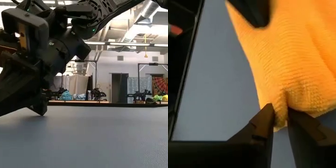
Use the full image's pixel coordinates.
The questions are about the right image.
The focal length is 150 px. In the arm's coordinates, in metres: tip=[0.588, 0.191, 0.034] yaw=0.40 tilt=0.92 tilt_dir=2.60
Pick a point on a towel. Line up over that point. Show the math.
Towel: at (325, 51)
Going straight down, the gripper lands at: (290, 112)
Error right in the image ≈ 0.036 m
Error up in the image ≈ 0.040 m
Image right, in the arm's axes = (cos(yaw), sin(yaw)) = (cos(0.40), sin(0.40)) = (0.921, 0.389)
Image up, in the arm's axes = (-sin(yaw), cos(yaw)) = (-0.389, 0.921)
Move = error right * image right + error up * image up = 0.036 * (0.921, 0.389) + 0.040 * (-0.389, 0.921) = (0.018, 0.051) m
Goal = tip + move = (0.588, 0.191) + (0.018, 0.051) = (0.606, 0.242) m
Length of the move = sqrt(0.018^2 + 0.051^2) = 0.054 m
Already lined up (within 0.02 m)? 0.054 >= 0.02, so no
